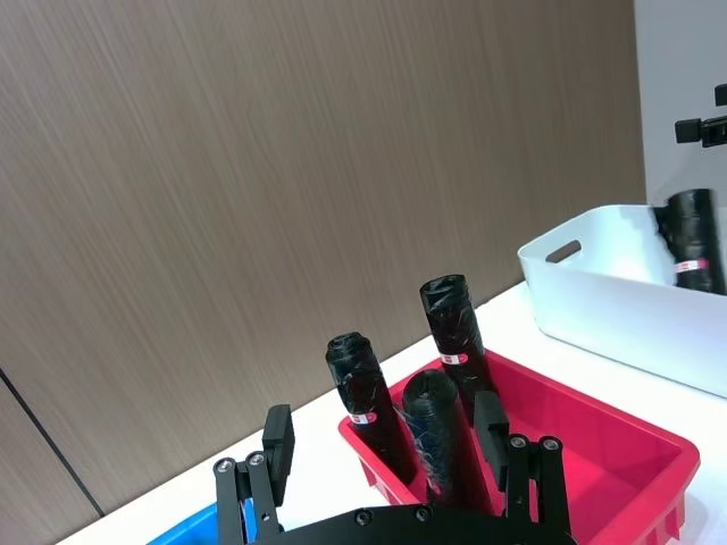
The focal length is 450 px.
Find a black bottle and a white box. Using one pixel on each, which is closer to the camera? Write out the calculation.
Black bottle: pixel (352, 360), depth ≈ 38.1 cm
White box: pixel (609, 300), depth ≈ 46.1 cm
Comparison: 38.1 < 46.1
Answer: black bottle
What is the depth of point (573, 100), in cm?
72.2
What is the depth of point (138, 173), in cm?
46.9
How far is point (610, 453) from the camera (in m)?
0.36
